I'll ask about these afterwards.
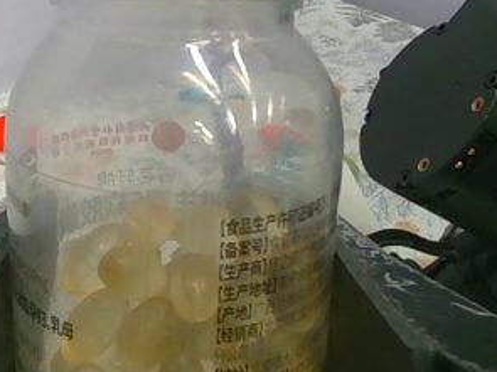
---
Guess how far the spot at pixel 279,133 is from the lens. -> 9.4 centimeters.
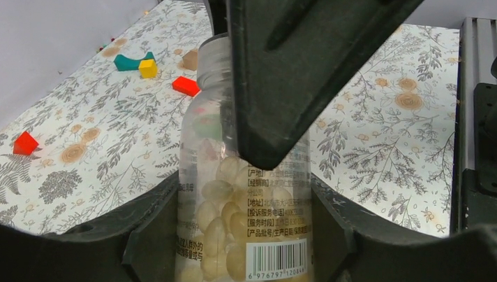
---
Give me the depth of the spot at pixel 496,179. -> 34.7 centimeters.
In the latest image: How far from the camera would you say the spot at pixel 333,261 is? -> 8.3 centimeters.
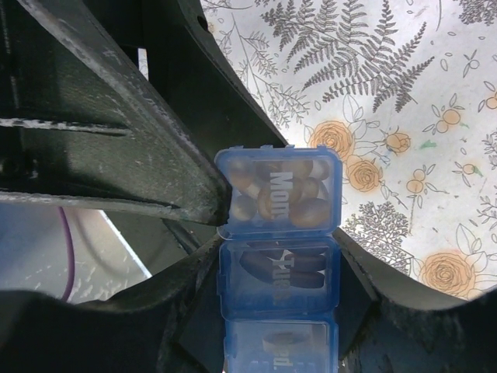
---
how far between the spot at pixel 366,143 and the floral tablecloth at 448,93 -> 7.3 centimeters.
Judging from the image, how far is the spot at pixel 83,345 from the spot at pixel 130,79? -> 7.1 centimeters.
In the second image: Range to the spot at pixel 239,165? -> 9.4 centimeters.
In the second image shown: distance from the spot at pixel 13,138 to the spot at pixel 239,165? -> 58.5 centimeters.
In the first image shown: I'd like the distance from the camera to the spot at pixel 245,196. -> 9.2 centimeters.
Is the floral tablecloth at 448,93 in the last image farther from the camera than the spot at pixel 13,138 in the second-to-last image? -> No.
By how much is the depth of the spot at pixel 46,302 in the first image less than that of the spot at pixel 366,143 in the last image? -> 18.1 centimeters.
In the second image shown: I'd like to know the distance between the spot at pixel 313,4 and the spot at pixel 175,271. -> 9.7 centimeters.
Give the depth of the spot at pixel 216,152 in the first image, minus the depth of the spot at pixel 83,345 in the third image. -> 4.6 centimeters.
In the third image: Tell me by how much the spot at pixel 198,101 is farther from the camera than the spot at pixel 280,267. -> 3.3 centimeters.
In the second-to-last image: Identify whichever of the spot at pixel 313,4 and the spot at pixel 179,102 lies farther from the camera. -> The spot at pixel 179,102.
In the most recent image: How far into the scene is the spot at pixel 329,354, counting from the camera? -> 11.5 centimeters.
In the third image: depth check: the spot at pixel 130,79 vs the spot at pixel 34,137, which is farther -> The spot at pixel 34,137.
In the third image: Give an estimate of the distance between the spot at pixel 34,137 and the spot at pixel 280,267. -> 9.2 centimeters.
